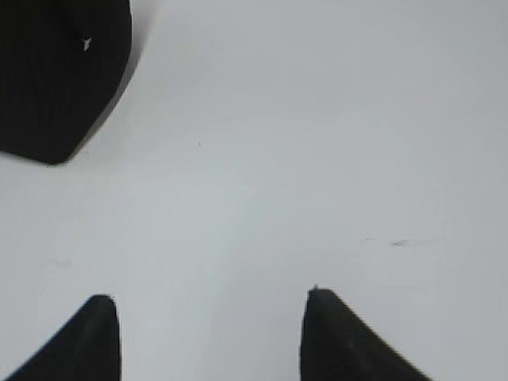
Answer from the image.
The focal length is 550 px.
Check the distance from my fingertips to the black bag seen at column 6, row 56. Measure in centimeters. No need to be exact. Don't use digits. Thirty-two centimetres.
